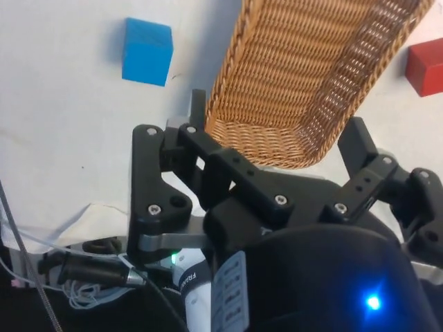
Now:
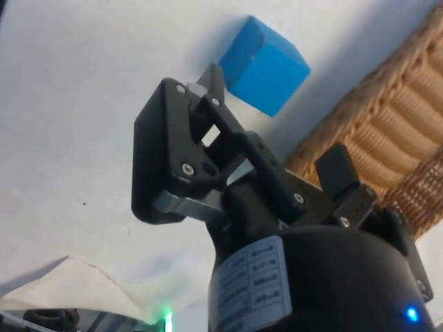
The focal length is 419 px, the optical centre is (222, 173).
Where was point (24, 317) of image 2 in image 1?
[84, 249]
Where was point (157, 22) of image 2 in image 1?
[66, 41]
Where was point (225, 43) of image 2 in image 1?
[120, 40]
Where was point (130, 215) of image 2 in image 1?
[117, 168]
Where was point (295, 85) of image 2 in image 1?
[167, 62]
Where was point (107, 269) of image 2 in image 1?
[121, 207]
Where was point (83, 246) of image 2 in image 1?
[97, 195]
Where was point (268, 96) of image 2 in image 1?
[152, 74]
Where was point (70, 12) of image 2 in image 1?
[10, 52]
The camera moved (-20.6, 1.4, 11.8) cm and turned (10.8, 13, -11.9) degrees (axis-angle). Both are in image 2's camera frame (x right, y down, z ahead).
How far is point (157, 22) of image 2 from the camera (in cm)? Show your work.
Match in image 1: (66, 41)
Lens distortion: small
Corrected for the turn = (66, 41) rotated by (-10.8, -13, 11.9) degrees = (-16, 73)
Shift in x = -16 - 157 = -173 px
Pixels from centre = -16 - 222 = -238 px
Depth = (focal length × move right - pixels from centre × move ahead) / shift = (419 × (-20.6) - (-238) × 11.8) / (-173) = (-8631.4 - (-2808.4)) / (-173) = -5823 / (-173) = 33.7 cm
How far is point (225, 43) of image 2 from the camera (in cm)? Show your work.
Match in image 1: (120, 40)
Lens distortion: small
Corrected for the turn = (120, 40) rotated by (-10.8, -13, 11.9) degrees = (43, 88)
Shift in x = 43 - 225 = -182 px
Pixels from centre = 43 - 222 = -179 px
Depth = (focal length × move right - pixels from centre × move ahead) / shift = (419 × (-20.6) - (-179) × 11.8) / (-182) = (-8631.4 - (-2112.2)) / (-182) = -6519.2 / (-182) = 35.8 cm
